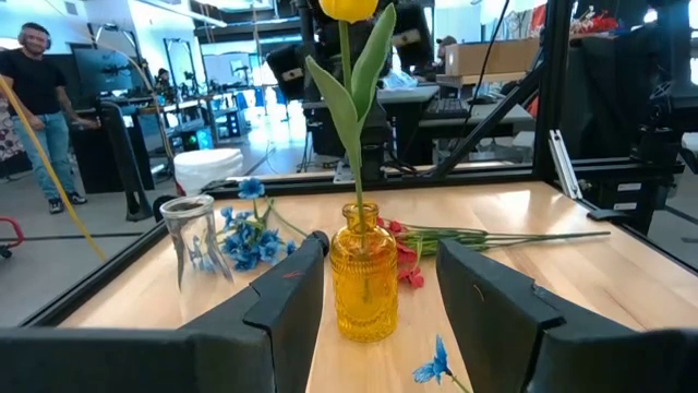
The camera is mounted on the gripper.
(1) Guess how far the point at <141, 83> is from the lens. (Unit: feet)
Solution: 12.5ft
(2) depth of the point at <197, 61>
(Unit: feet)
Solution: 15.5ft
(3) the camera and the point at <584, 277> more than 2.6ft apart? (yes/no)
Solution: no
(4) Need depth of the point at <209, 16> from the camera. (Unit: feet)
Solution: 15.3ft
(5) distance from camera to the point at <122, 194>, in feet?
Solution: 12.2ft
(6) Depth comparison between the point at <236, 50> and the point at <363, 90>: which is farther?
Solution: the point at <236, 50>
